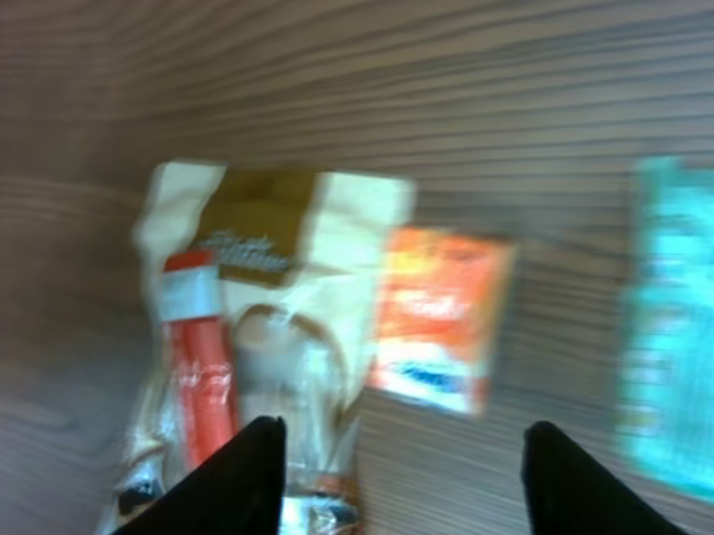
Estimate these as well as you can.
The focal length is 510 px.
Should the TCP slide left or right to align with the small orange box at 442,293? Right.
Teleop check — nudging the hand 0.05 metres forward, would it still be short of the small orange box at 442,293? Yes.
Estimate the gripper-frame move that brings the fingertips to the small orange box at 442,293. Right 0.013 metres, then down 0.032 metres, then forward 0.118 metres.
